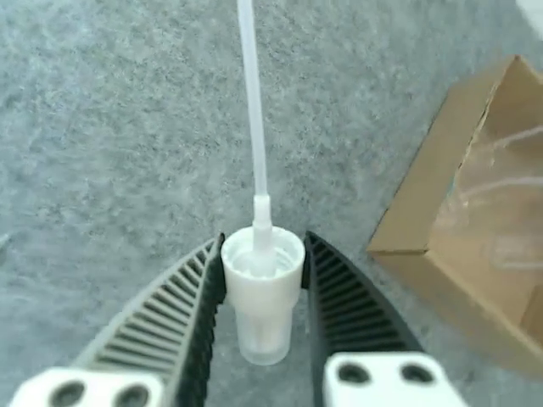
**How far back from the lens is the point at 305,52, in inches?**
Maybe 9.8 inches.

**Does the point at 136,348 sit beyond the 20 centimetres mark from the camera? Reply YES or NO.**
NO

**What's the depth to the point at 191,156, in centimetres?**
The camera is 21.2 centimetres from the point at 191,156.

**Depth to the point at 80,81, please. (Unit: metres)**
Estimated at 0.200 metres.

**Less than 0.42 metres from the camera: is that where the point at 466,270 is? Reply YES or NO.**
YES

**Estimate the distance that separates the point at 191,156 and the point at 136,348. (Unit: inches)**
My estimate is 5.5 inches.

